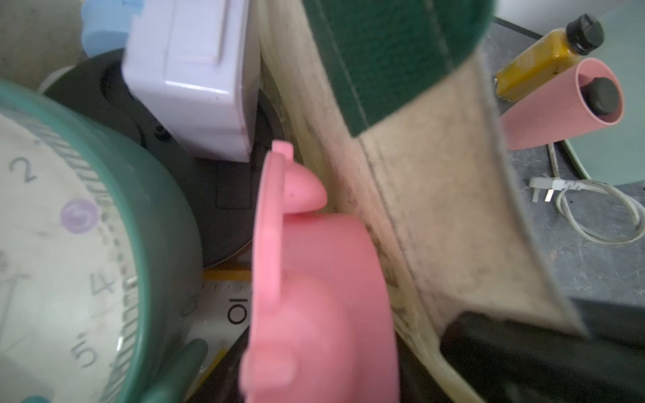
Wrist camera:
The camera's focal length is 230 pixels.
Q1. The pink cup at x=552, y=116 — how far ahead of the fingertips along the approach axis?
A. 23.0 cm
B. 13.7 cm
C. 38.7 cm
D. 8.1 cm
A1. A

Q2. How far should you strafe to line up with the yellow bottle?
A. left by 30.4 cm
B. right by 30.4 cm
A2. B

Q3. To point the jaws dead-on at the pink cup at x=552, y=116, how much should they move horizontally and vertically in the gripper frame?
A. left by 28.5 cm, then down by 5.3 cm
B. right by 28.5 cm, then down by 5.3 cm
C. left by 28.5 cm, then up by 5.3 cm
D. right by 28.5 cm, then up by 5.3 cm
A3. D

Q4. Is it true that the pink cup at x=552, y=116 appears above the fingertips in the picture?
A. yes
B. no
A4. A

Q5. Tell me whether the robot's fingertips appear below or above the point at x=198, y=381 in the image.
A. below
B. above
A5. B

